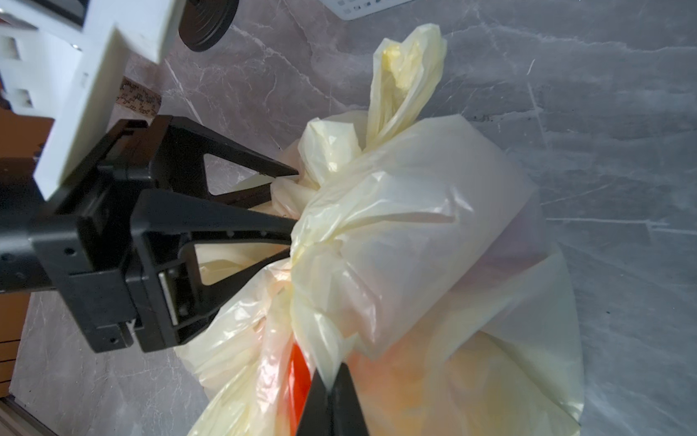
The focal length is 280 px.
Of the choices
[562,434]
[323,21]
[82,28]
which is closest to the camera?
[82,28]

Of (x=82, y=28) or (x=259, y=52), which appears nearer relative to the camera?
(x=82, y=28)

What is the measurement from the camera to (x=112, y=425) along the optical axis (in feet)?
1.15

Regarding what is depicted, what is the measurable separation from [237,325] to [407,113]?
0.417 feet

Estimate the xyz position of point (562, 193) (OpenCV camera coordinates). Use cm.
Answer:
(14.4, -1.6, 19.9)

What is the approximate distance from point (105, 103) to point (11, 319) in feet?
2.47

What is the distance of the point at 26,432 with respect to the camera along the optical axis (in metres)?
0.43

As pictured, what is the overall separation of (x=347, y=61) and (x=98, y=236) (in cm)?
26.6

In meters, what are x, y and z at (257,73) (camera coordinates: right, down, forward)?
(-0.117, -0.172, 0.348)

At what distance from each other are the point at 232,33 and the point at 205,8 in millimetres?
58

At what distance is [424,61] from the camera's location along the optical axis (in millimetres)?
137

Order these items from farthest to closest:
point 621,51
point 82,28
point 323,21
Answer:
point 323,21
point 621,51
point 82,28

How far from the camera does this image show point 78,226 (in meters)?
0.09

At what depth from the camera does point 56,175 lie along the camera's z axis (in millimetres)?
102

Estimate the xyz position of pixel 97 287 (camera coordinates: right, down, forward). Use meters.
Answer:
(-0.091, 0.023, 0.096)

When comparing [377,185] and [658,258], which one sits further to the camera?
[658,258]

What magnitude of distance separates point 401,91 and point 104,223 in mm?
142

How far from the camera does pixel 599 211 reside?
7.46 inches

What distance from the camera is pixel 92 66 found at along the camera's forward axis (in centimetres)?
9.0

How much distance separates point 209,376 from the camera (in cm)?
14.2

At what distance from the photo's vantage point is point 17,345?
1.758ft

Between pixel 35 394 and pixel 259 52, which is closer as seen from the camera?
pixel 259 52
